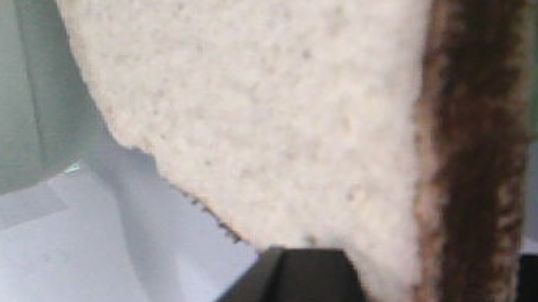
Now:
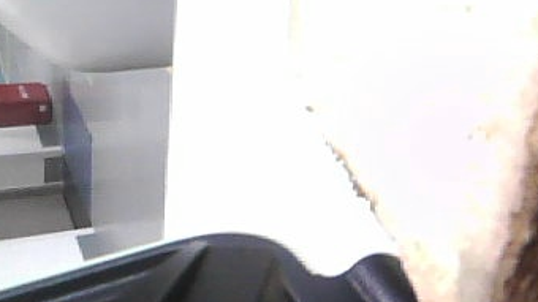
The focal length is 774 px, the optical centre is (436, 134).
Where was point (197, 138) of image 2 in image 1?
out of view
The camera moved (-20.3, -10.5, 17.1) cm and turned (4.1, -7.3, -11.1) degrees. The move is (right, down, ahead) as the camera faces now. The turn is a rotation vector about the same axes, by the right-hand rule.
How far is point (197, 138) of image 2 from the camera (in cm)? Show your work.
Same point in image 1: out of view, so can't triangulate
Estimated depth ≈ 53.8 cm
